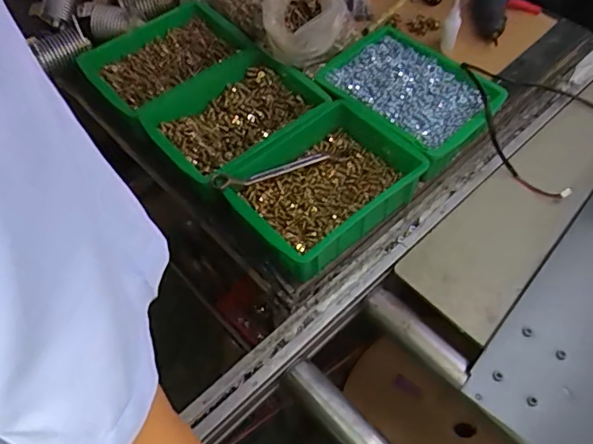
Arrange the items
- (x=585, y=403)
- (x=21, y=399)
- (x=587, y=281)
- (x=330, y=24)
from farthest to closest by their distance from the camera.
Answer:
(x=330, y=24) > (x=587, y=281) > (x=585, y=403) > (x=21, y=399)

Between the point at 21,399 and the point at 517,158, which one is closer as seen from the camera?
the point at 21,399

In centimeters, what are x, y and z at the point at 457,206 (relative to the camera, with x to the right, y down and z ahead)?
(24.0, -2.3, 75.8)

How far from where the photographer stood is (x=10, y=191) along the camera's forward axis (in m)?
0.169

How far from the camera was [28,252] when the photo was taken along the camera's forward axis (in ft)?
0.592

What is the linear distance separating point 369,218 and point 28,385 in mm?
541

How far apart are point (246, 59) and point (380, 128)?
258 millimetres

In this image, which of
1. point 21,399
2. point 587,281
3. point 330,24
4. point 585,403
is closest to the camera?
point 21,399

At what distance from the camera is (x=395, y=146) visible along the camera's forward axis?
73.9 cm

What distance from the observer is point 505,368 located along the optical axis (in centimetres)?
61.7

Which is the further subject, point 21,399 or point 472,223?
point 472,223

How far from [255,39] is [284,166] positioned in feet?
0.805

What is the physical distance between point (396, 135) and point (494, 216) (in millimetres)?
184

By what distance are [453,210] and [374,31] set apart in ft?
1.188

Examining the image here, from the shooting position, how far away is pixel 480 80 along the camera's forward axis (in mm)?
846

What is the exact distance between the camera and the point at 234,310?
3.384ft

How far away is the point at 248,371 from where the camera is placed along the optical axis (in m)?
0.619

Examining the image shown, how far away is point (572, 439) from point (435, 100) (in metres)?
0.494

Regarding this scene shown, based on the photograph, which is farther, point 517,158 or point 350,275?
point 517,158

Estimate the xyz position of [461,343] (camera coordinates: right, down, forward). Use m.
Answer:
(0.209, 0.154, 0.644)

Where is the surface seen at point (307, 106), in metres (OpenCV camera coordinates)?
(0.018, -0.177, 0.781)

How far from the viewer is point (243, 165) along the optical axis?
69.6 cm

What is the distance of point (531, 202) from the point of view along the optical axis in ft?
2.497
